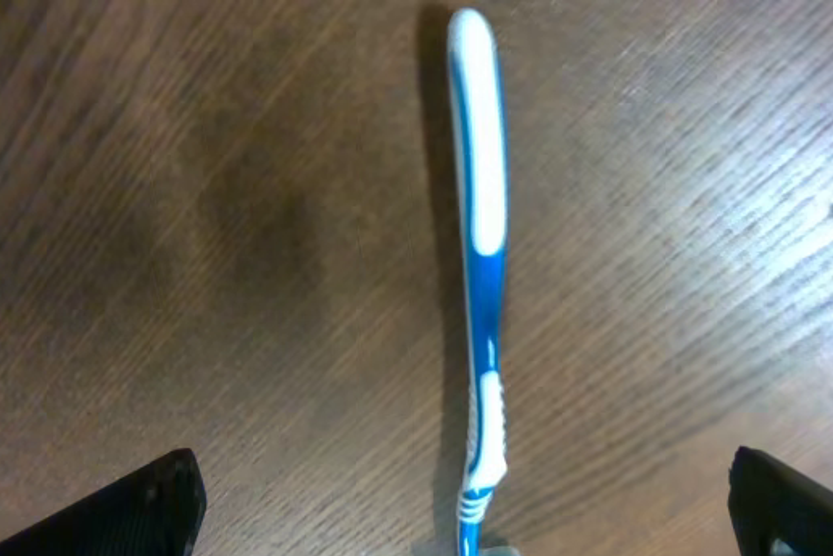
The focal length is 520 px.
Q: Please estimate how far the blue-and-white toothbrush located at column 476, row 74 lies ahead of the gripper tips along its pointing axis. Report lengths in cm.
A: 4
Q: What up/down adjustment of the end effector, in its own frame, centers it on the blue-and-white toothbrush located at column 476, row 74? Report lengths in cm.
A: 7 up
